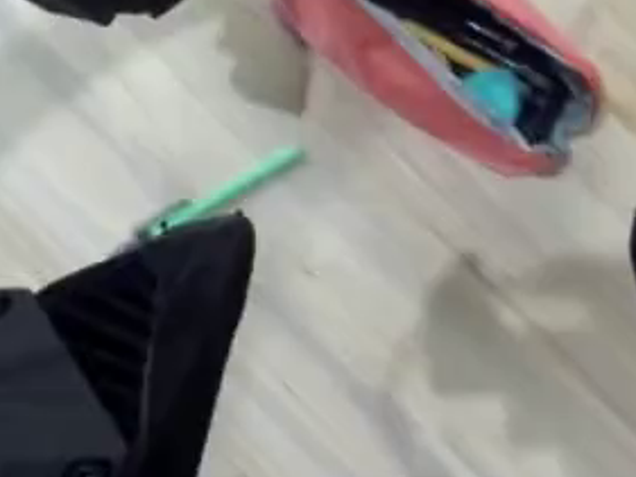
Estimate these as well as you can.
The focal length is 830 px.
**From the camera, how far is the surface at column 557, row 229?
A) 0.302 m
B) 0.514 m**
B

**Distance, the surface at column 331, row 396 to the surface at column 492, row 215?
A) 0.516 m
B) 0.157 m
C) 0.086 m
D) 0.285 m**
B

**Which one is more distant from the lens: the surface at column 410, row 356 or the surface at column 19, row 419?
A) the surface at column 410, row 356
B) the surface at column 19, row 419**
A

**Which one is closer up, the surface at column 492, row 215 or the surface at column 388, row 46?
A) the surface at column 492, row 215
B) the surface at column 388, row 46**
B

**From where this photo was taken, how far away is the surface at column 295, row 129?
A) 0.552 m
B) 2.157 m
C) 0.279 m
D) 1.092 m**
A

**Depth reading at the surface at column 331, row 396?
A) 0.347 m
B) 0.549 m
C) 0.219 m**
B

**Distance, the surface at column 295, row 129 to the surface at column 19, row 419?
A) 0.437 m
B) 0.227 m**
A

